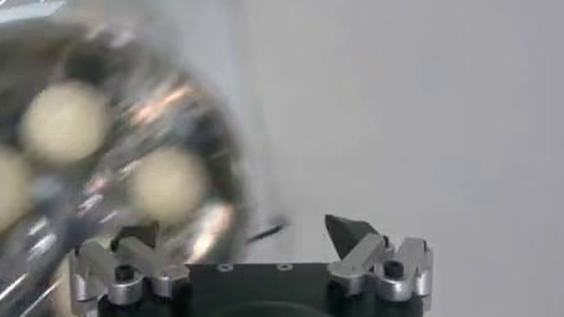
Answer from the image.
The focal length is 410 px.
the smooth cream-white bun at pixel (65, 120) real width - 0.073m
